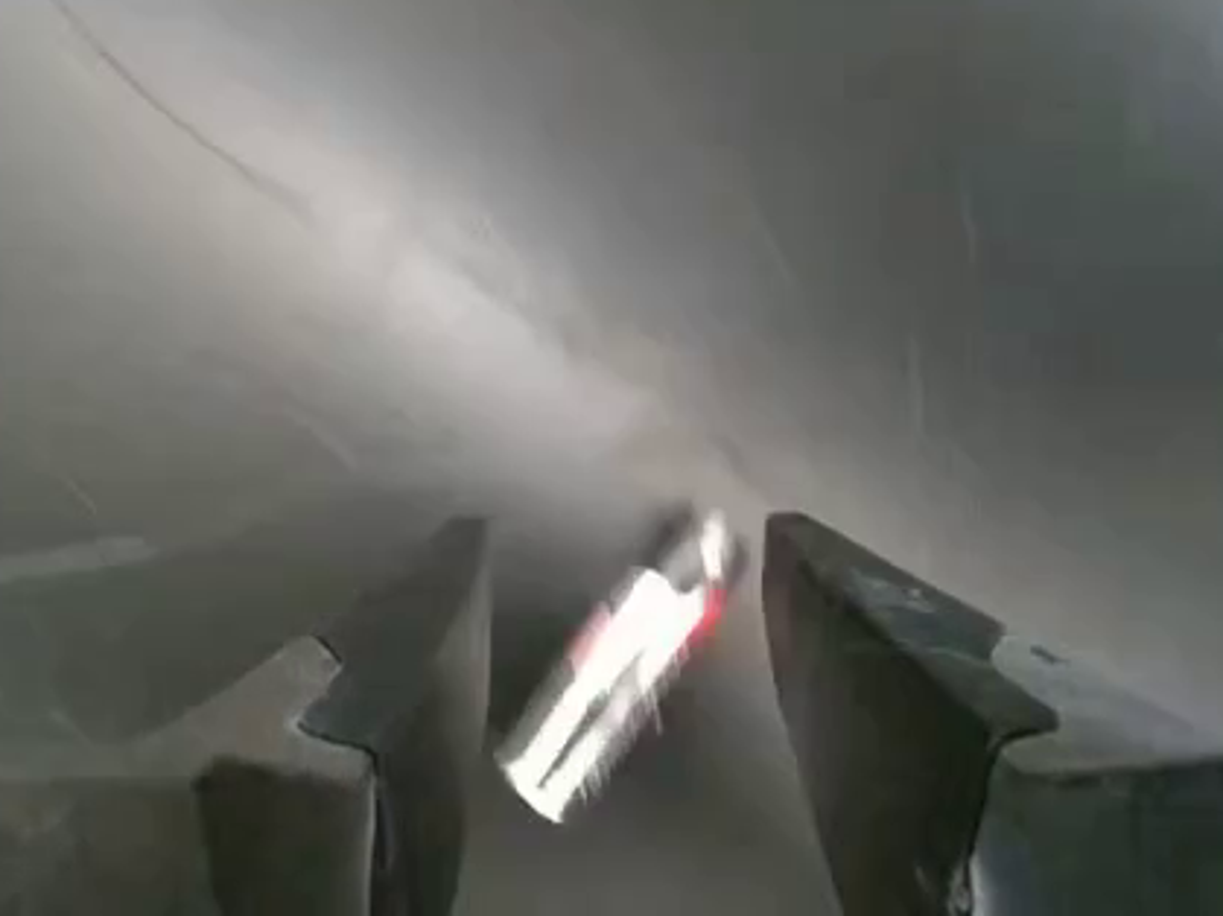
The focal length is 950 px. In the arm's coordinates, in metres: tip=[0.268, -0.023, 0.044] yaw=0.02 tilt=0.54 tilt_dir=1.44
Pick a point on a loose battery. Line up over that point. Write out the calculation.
Loose battery: at (611, 660)
Going straight down, the gripper lands at: (571, 569)
Error right in the picture ~ 0.007 m
Error up in the picture ~ -0.014 m
Picture right, in the arm's axes = (cos(yaw), sin(yaw)) = (cos(0.02), sin(0.02)) = (1.000, 0.020)
Picture up, in the arm's axes = (-sin(yaw), cos(yaw)) = (-0.020, 1.000)
Move = error right * picture right + error up * picture up = 0.007 * (1.000, 0.020) + (-0.014) * (-0.020, 1.000) = (0.007, -0.014) m
Goal = tip + move = (0.268, -0.023) + (0.007, -0.014) = (0.275, -0.037) m
Length of the move = sqrt(0.007**2 + (-0.014)**2) = 0.016 m
Lined up already (within 0.02 m)? 0.016 < 0.02, so yes
